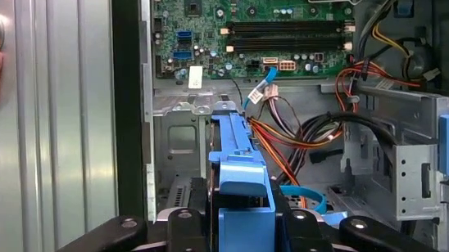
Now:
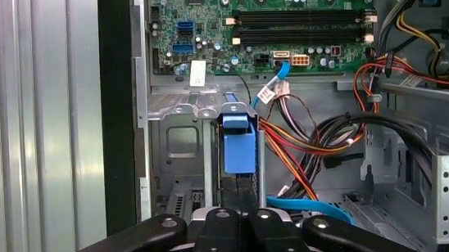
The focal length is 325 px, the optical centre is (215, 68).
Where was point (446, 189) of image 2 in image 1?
[403, 174]
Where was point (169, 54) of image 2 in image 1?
[170, 60]
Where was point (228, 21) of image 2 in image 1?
[222, 31]
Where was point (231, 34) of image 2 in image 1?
[225, 43]
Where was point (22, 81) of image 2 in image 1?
[38, 85]
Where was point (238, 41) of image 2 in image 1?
[231, 49]
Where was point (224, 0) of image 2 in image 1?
[219, 12]
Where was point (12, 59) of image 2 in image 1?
[29, 65]
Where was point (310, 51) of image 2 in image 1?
[296, 57]
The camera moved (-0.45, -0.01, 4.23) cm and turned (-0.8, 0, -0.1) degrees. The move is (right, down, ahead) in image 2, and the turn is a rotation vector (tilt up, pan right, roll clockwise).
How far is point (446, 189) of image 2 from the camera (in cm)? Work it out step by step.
Same point in image 1: (403, 174)
Lens distortion: small
Without the rotation = (403, 174) rotated by (0.8, 0, 0.1) degrees = (402, 169)
Parallax in x = 402 - 446 = -44 px
Pixels from centre = 402 - 215 = 187 px
Depth = (focal length * move right - pixels from centre * move ahead) / parallax = (325 * (-0.45) - 187 * 4.23) / (-44) = (-146.25 - 791.01) / (-44) = -937.26 / (-44) = 21.3 cm
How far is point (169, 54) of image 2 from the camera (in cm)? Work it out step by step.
Same point in image 1: (170, 60)
Lens distortion: small
Without the rotation = (170, 60) rotated by (0.8, 0, 0.1) degrees = (170, 55)
Parallax in x = 170 - 169 = 1 px, too small to triangulate
Depth by eye ~ 34.1 cm
